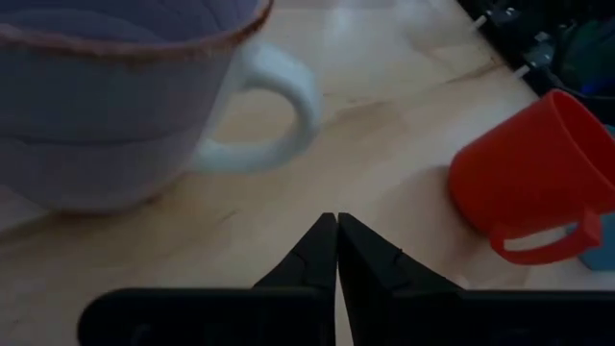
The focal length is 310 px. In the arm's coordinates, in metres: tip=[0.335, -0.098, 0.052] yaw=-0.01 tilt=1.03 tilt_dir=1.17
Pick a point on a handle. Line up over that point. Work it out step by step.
Handle: at (583, 238)
Spot straight below the gripper: (264, 271)
Error right in the image ≈ 0.143 m
Error up in the image ≈ 0.017 m
Image right, in the arm's axes = (cos(yaw), sin(yaw)) = (cos(-0.01), sin(-0.01)) = (1.000, -0.010)
Image up, in the arm's axes = (-sin(yaw), cos(yaw)) = (0.010, 1.000)
Move = error right × image right + error up × image up = 0.143 × (1.000, -0.010) + 0.017 × (0.010, 1.000) = (0.143, 0.016) m
New position = tip + move = (0.335, -0.098) + (0.143, 0.016) = (0.478, -0.082) m
Length of the move = √(0.143² + 0.016²) = 0.144 m
Already lined up (within 0.02 m)? 0.144 ≥ 0.02, so no
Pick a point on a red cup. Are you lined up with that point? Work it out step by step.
Red cup: at (532, 176)
Spot straight below the gripper: (264, 271)
Error right in the image ≈ 0.142 m
Error up in the image ≈ 0.061 m
Image right, in the arm's axes = (cos(yaw), sin(yaw)) = (cos(-0.01), sin(-0.01)) = (1.000, -0.010)
Image up, in the arm's axes = (-sin(yaw), cos(yaw)) = (0.010, 1.000)
Move = error right × image right + error up × image up = 0.142 × (1.000, -0.010) + 0.061 × (0.010, 1.000) = (0.143, 0.060) m
New position = tip + move = (0.335, -0.098) + (0.143, 0.060) = (0.478, -0.038) m
Length of the move = √(0.143² + 0.060²) = 0.155 m
Lined up (within 0.02 m)? 0.155 ≥ 0.02, so no
